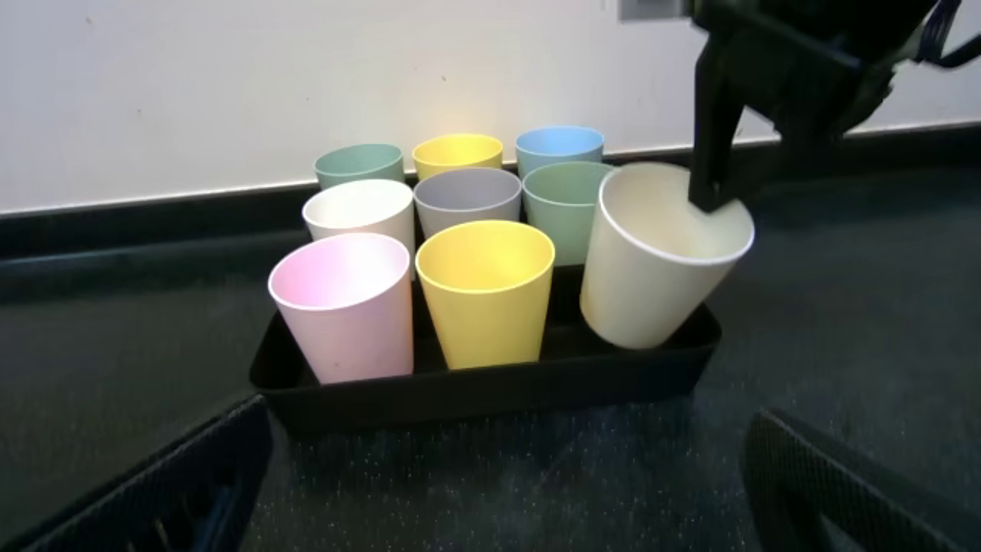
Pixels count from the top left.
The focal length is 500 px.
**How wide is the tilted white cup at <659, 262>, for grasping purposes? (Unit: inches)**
About 2.6 in

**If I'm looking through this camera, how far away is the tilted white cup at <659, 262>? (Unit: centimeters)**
About 22.8 cm

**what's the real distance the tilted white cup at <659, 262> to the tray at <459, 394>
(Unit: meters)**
About 0.125 m

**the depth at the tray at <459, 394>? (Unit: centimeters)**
About 27.0 cm

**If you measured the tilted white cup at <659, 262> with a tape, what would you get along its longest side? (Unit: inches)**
About 3.8 in

